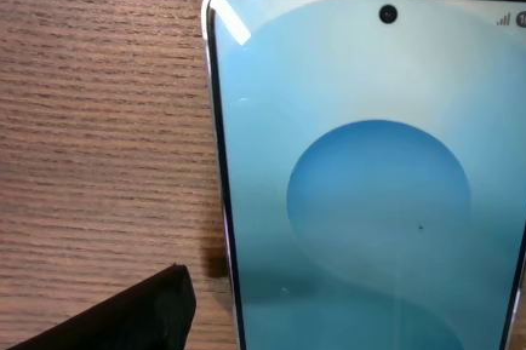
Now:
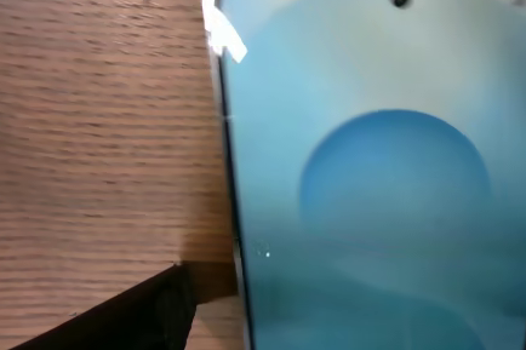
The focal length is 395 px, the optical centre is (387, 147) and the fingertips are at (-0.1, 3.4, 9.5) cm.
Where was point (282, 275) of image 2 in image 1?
[270, 268]
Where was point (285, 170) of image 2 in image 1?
[273, 172]
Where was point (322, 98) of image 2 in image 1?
[310, 108]
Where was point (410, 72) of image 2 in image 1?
[395, 85]
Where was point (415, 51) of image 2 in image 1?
[400, 66]
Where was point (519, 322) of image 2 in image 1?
[497, 322]
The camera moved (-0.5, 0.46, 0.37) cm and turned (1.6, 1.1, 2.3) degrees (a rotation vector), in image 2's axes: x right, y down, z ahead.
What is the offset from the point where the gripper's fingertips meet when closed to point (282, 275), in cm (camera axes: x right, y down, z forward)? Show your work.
Same point in image 1: (270, 268)
Lens distortion: small, but the shift is too small to rely on once the turn is undone
Estimated depth ≈ 9.5 cm
Right of the camera = (x - centre x) · depth / focal length = (282 - 387) · 9.5 / 395 = -2.5 cm
Down from the camera = (y - centre y) · depth / focal length = (275 - 147) · 9.5 / 395 = 3.1 cm
Offset = (right, down, depth) - fingertips = (-2.5, 3.1, 9.5) - (-0.1, 3.4, 9.5) = (-2.4, -0.3, 0.0) cm
Would closing now pinch that exact spot? maybe
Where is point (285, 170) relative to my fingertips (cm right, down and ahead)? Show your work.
Same point in image 1: (273, 172)
Lens distortion: small
Corrected for the turn = (273, 172) rotated by (-1.6, -1.1, -2.3) degrees = (266, 188)
Parallax in x = 266 - 285 = -19 px
Pixels from centre = 266 - 387 = -121 px
Depth = (focal length · move right - pixels from centre · move ahead) / parallax = (395 · (-0.5) - (-121) · 0.37) / (-19) = (-197.5 - (-44.77)) / (-19) = -152.73 / (-19) = 8.0 cm
Right of the camera = (x - centre x) · depth / focal length = (285 - 387) · 8.0 / 395 = -2.1 cm
Down from the camera = (y - centre y) · depth / focal length = (170 - 147) · 8.0 / 395 = 0.5 cm
Offset = (right, down, depth) - fingertips = (-2.1, 0.5, 8.0) - (-0.1, 3.4, 9.5) = (-2.0, -2.9, -1.5) cm
Would closing now pinch that exact spot? no
